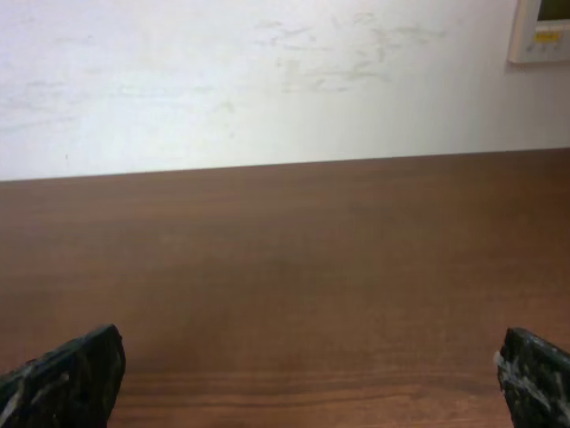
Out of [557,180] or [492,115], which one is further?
[492,115]

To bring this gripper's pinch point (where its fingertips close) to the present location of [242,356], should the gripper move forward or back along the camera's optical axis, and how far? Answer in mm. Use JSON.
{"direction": "forward", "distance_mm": 211}

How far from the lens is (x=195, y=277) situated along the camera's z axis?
1.300 ft

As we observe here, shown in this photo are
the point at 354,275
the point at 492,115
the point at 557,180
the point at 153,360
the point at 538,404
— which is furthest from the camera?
the point at 492,115

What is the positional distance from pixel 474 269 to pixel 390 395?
17.1cm

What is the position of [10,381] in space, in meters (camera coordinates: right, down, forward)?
(-0.048, 0.029, 0.070)

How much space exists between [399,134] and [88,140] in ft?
1.588

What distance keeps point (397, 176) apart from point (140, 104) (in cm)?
39.4

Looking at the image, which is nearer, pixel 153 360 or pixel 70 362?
pixel 70 362

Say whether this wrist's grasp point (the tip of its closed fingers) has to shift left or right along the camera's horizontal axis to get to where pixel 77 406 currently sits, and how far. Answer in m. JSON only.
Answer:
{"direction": "left", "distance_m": 0.049}

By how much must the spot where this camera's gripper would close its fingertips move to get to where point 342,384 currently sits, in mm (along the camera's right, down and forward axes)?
(35, 88, 180)

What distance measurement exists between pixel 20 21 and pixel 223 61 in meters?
0.268

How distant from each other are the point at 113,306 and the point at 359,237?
0.259 meters

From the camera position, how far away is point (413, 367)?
28.0 cm

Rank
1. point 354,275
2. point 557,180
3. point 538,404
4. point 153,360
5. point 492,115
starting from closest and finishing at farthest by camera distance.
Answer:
point 538,404, point 153,360, point 354,275, point 557,180, point 492,115

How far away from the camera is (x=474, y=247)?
399mm

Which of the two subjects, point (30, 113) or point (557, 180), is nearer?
point (557, 180)

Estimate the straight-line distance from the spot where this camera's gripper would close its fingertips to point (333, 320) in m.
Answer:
0.243

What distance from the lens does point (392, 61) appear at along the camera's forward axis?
21.51 inches

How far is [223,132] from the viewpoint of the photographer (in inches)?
23.77

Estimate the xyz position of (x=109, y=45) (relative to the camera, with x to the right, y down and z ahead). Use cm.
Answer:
(-24.0, -23.2, 54.5)

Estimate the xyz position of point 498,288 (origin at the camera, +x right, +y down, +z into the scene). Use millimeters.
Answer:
(198, 69, 343)

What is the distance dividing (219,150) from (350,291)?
35.4 cm

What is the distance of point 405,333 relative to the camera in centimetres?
31.0

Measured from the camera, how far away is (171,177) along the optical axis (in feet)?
2.024

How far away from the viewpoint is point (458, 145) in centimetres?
60.7

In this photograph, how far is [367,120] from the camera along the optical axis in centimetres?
59.0
